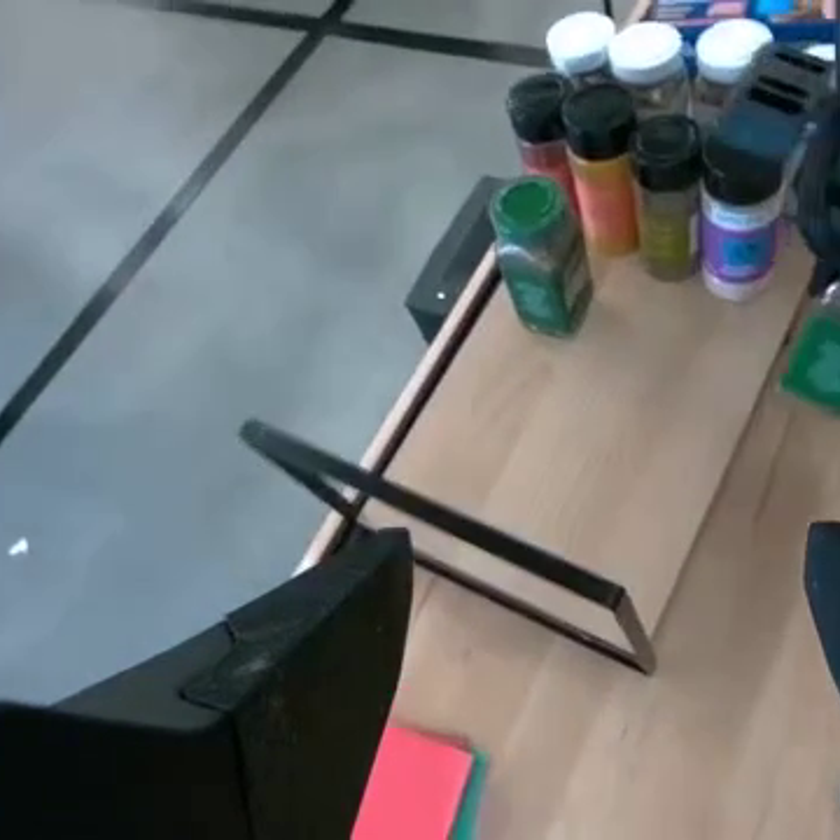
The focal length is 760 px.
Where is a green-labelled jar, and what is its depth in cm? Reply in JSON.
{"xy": [540, 241], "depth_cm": 42.6}
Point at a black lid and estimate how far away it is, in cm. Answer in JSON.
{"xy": [598, 106], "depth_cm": 45.0}
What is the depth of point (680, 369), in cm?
48.2
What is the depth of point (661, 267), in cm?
50.2
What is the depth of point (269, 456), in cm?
36.6
